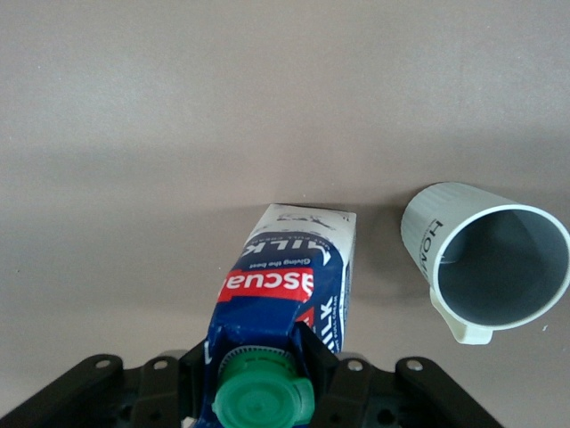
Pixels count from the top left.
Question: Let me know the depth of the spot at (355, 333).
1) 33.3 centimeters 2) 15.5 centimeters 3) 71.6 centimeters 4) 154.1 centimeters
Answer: 1

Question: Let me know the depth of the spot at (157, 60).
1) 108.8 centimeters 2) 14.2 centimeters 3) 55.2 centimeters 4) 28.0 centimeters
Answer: 4

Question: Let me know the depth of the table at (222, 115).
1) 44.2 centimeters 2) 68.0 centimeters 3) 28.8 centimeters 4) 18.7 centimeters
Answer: 3

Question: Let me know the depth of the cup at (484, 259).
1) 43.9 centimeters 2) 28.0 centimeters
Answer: 2

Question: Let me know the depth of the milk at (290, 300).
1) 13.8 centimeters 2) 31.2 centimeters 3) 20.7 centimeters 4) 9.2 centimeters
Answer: 1

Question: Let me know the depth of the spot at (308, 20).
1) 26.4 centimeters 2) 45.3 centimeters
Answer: 1

